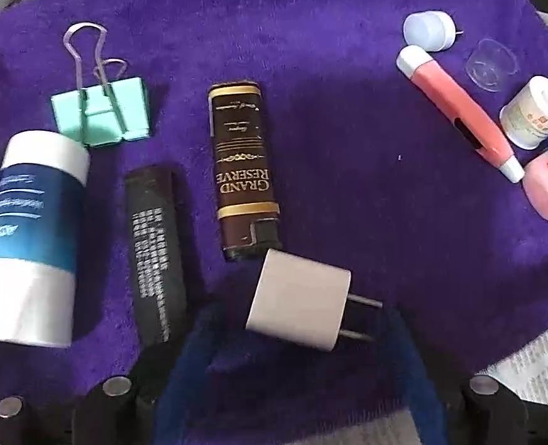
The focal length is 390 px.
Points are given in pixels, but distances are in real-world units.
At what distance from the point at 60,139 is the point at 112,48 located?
75 mm

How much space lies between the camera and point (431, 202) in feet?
0.52

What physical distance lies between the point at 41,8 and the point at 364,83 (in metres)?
0.17

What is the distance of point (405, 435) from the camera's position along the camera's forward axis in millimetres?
130

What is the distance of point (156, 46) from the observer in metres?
0.18

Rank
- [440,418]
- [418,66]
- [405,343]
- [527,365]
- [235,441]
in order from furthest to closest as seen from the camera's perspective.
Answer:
[418,66]
[527,365]
[235,441]
[405,343]
[440,418]

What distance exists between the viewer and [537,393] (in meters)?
0.14

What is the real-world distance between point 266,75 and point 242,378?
13.4 cm

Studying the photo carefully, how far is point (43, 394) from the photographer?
0.12m

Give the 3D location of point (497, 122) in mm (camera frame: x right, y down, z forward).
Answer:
(120, -54, 178)

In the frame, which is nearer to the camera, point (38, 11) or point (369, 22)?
point (38, 11)

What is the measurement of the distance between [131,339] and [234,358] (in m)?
0.04

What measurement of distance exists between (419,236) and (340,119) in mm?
64

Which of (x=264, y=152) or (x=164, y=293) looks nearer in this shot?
(x=164, y=293)

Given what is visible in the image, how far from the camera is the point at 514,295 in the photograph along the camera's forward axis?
14.7 cm

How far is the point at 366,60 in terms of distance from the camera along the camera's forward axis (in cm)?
18.3

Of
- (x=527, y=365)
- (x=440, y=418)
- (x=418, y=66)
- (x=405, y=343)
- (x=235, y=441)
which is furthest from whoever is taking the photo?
(x=418, y=66)

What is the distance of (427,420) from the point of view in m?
0.07

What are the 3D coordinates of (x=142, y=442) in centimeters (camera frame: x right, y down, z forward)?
(-2.7, 4.4, 6.5)

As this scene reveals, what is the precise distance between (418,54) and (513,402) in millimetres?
168

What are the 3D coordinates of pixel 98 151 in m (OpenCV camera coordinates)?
(-0.077, -0.030, 0.155)

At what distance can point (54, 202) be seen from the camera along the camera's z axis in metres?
0.12
